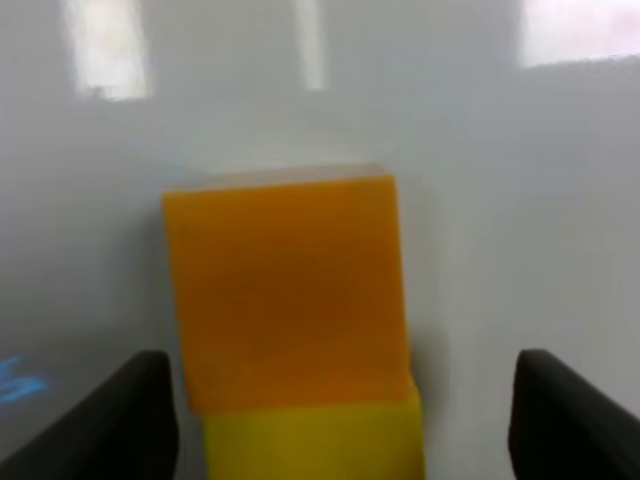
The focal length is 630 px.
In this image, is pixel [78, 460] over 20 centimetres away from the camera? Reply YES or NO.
NO
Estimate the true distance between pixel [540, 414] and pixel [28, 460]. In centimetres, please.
approximately 7.7 centimetres
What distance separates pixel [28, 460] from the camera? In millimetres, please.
approximately 83 millimetres
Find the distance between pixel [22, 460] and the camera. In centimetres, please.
approximately 8.3 centimetres
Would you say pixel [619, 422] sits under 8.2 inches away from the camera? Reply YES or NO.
YES
